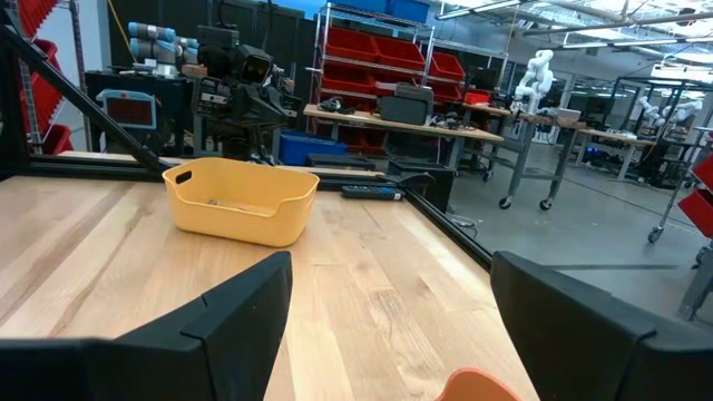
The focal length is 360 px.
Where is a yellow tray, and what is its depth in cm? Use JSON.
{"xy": [241, 201], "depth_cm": 61.0}
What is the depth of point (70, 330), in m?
0.31
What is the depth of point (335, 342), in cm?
33.9
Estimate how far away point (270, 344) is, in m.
0.09
